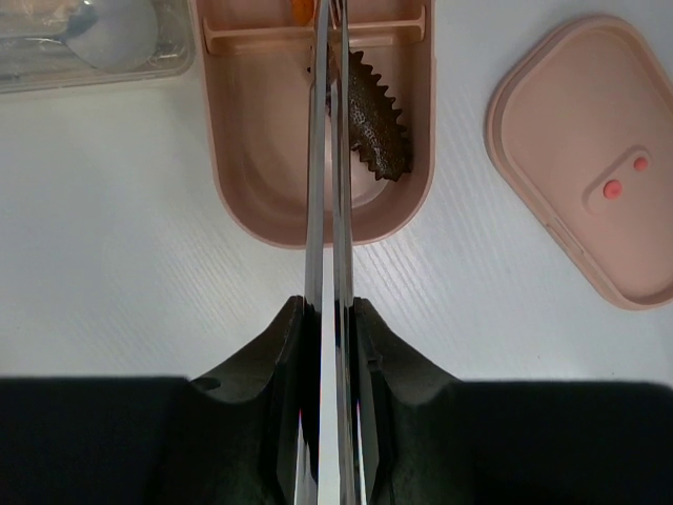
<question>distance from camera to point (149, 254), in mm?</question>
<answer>Roughly 232 mm.</answer>
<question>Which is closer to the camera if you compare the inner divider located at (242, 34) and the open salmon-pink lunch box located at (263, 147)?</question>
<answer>The inner divider.</answer>
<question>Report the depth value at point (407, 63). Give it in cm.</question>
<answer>Roughly 20.3 cm.</answer>
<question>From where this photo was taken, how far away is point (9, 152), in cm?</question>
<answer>Roughly 21.0 cm.</answer>
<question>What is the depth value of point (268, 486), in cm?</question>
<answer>Roughly 7.1 cm.</answer>
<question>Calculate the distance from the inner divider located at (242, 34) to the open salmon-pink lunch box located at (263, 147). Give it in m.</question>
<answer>Roughly 0.055 m.</answer>
